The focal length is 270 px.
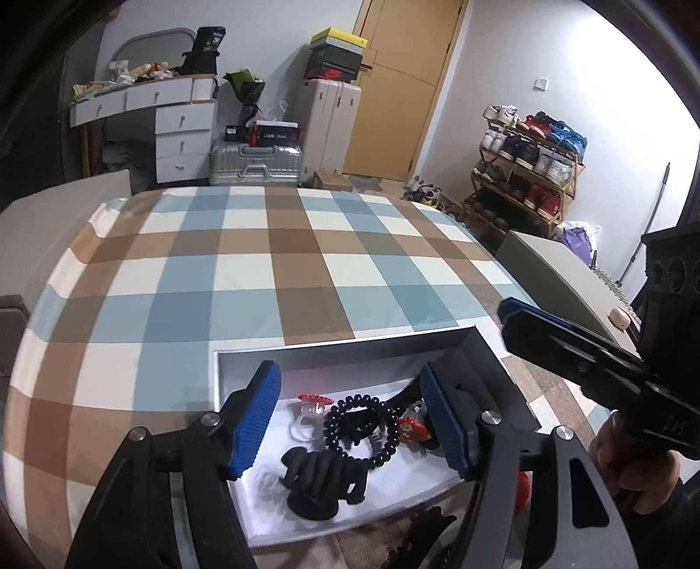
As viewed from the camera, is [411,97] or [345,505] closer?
[345,505]

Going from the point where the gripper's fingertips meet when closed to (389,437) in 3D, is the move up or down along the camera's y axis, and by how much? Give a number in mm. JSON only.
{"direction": "down", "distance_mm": 56}

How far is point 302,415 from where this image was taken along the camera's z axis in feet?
0.543

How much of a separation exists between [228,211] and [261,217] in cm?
5.7

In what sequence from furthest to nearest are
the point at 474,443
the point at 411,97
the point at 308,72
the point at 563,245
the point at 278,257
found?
the point at 411,97, the point at 308,72, the point at 563,245, the point at 278,257, the point at 474,443

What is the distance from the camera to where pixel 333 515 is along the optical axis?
0.119 meters

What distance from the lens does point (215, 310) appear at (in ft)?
0.732

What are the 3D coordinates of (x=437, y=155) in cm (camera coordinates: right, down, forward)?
(77.9, -129.7, 208.6)

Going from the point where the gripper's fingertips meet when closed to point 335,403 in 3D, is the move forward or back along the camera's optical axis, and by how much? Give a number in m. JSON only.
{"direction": "forward", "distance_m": 0.052}

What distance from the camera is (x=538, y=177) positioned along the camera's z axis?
108.7 cm

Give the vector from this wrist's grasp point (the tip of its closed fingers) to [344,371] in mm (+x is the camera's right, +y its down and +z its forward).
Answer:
(-4, 12, 42)

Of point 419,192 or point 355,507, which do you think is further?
point 419,192

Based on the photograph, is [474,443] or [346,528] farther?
[346,528]

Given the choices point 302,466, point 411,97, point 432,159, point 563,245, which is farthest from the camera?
point 432,159

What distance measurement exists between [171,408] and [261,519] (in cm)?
9.7

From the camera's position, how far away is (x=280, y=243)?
326 millimetres

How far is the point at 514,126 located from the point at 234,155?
155.2cm

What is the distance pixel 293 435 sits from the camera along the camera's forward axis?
0.523ft

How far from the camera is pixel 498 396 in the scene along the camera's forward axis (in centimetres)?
16.4

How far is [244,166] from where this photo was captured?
1.132 meters

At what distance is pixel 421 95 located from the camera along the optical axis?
1.764 metres

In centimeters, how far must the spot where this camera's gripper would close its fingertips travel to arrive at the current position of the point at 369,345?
3.3

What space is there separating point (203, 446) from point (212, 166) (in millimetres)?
1396

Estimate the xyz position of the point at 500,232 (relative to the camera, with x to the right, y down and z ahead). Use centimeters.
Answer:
(87.9, -39.5, 137.4)

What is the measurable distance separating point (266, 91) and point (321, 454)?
2060mm

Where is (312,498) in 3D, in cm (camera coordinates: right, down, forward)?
(-1.9, 9.8, 10.5)

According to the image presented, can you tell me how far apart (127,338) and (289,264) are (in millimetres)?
191
